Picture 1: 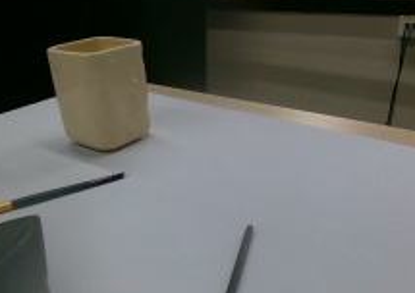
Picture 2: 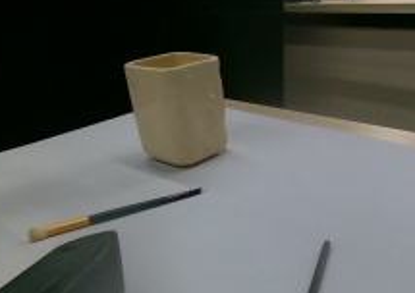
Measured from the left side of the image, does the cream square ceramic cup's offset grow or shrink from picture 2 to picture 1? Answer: Shrink
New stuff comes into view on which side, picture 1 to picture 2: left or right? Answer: Left
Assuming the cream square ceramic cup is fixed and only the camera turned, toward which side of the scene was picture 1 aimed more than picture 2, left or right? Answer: Right
